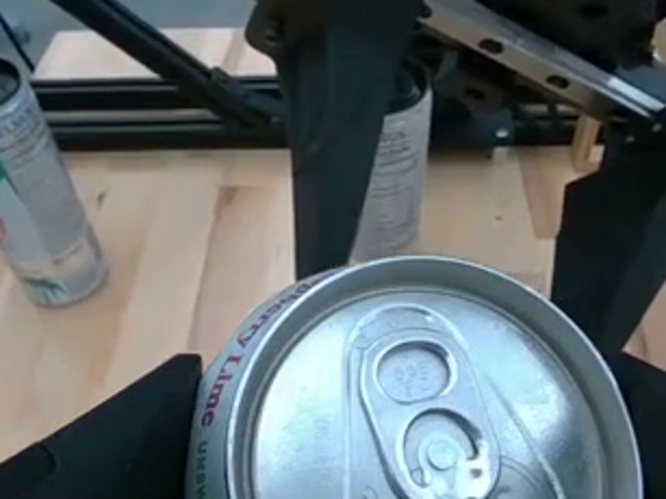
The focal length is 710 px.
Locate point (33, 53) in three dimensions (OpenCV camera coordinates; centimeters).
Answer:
(-28.8, -18.9, 68.0)

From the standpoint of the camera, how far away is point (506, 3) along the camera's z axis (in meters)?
0.167

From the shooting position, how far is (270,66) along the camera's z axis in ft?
2.118

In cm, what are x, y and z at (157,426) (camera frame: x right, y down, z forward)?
(-2.0, 2.1, 8.2)

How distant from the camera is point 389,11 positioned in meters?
0.144

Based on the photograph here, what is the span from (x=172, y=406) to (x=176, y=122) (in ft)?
1.680

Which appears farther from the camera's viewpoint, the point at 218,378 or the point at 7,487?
the point at 218,378

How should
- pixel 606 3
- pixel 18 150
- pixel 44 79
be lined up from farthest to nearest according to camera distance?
pixel 44 79 > pixel 18 150 > pixel 606 3

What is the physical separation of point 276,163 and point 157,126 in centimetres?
10.4

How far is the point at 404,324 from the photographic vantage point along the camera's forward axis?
94mm

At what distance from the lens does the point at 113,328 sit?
454 mm

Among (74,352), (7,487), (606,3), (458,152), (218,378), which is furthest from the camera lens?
(458,152)

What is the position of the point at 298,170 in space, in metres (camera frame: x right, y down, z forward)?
(-0.008, -0.017, 0.155)

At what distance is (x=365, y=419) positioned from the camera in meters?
0.087

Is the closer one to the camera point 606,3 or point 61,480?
point 61,480

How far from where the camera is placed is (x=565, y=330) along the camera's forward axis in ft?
0.314

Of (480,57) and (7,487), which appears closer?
(7,487)

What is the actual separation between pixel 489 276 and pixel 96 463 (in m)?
0.055

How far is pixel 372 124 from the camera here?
149 mm

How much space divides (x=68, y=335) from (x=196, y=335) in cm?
8.3

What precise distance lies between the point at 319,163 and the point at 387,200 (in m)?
0.236

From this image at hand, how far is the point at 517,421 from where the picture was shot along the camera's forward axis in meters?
0.090
